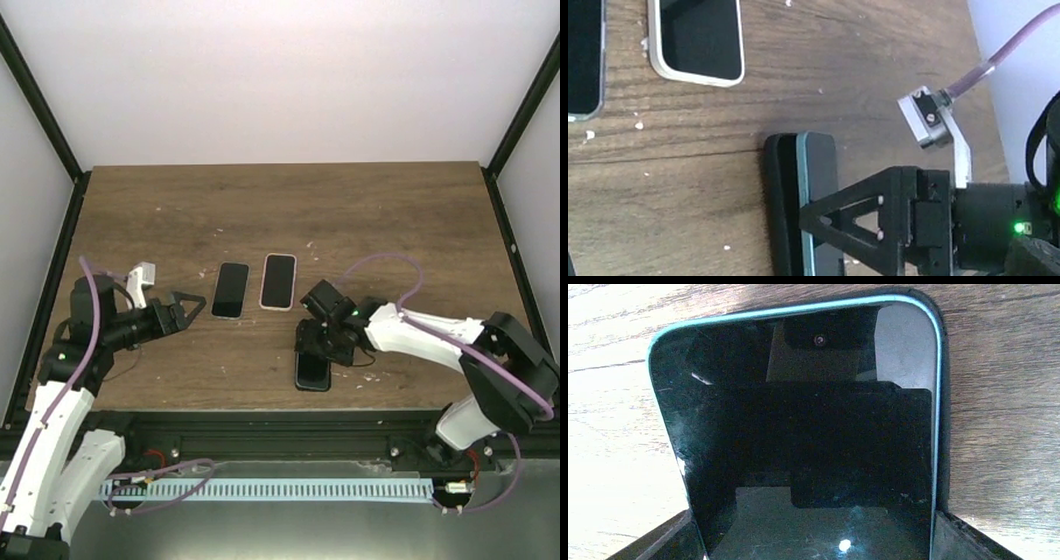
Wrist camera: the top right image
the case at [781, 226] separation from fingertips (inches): 10.9
